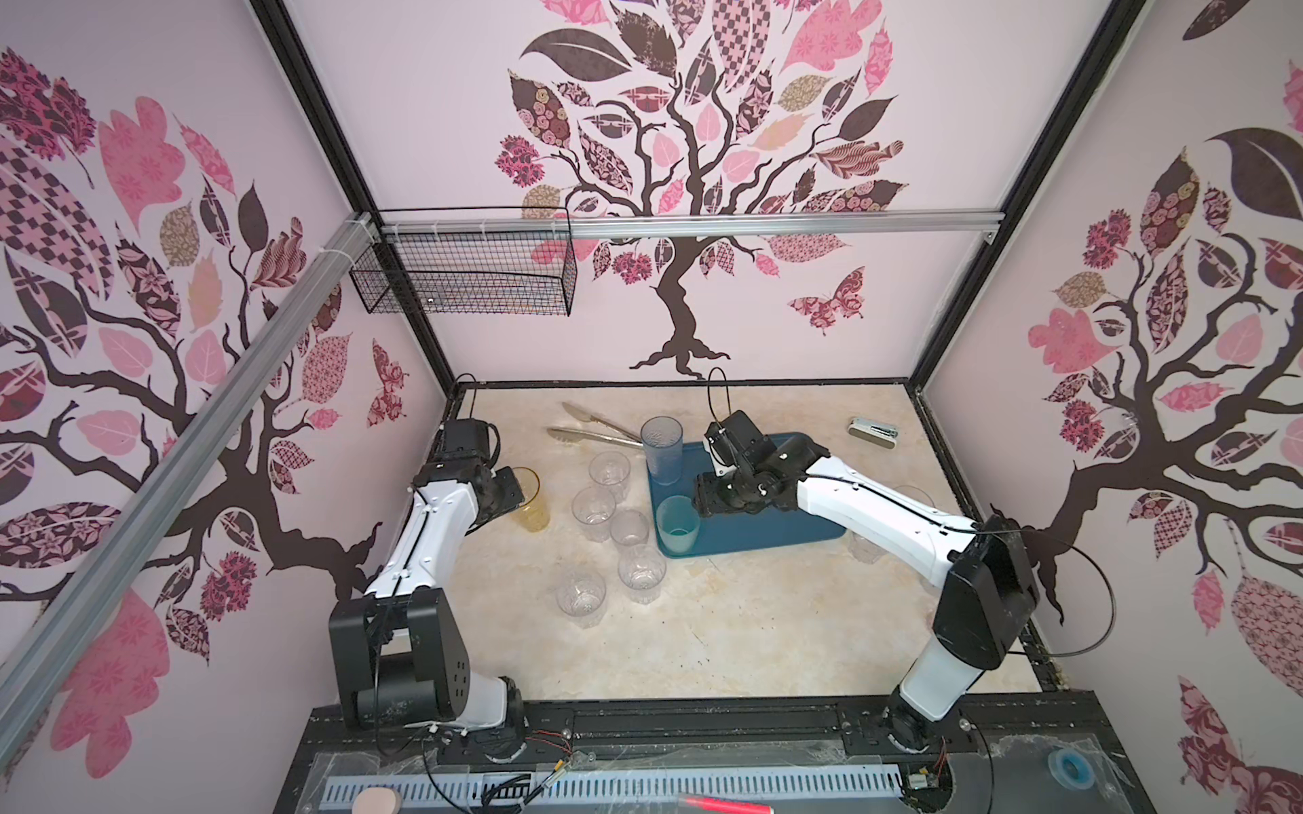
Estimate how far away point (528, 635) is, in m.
0.862
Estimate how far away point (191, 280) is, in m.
0.584
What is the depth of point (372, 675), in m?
0.441
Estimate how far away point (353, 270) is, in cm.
82.3
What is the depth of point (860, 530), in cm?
54.7
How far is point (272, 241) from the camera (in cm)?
70.6
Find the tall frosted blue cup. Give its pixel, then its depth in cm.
(662, 435), 101.2 cm
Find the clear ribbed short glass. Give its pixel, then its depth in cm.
(581, 594), 88.6 cm
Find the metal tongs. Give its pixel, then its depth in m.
(600, 429), 1.137 m
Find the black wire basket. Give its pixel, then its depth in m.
(523, 274), 0.822 m
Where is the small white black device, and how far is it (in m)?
(884, 435), 1.107 m
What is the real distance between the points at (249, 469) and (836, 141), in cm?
103.5
